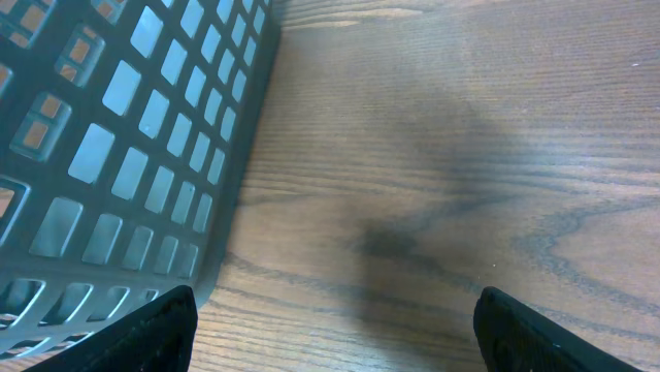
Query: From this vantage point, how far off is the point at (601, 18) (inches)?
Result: I'd estimate 9.8 in.
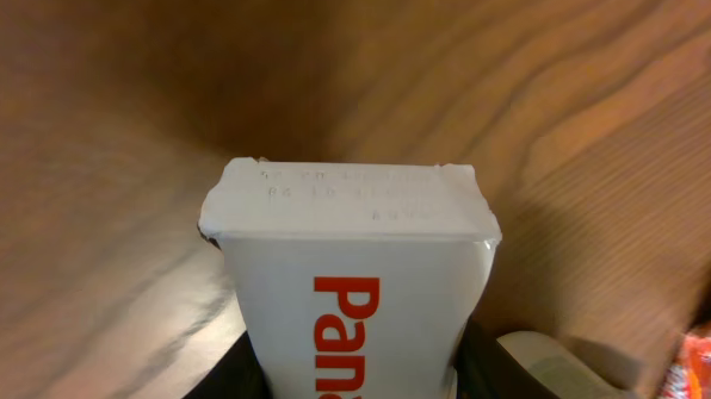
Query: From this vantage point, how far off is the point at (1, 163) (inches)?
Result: I'd estimate 4.5 in.
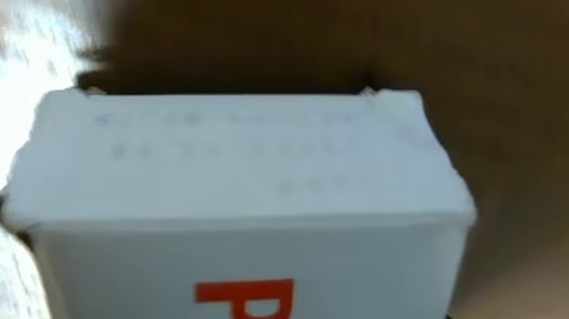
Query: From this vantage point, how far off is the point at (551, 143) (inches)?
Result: I'd estimate 3.2 in.
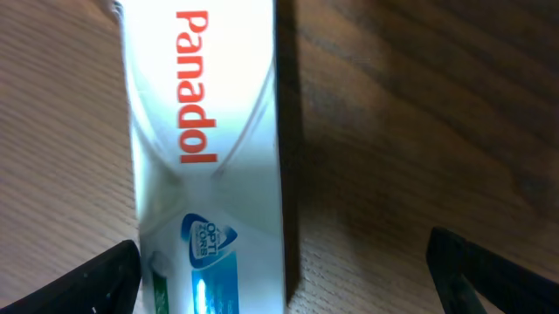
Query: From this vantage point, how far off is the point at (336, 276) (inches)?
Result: I'd estimate 4.4 in.
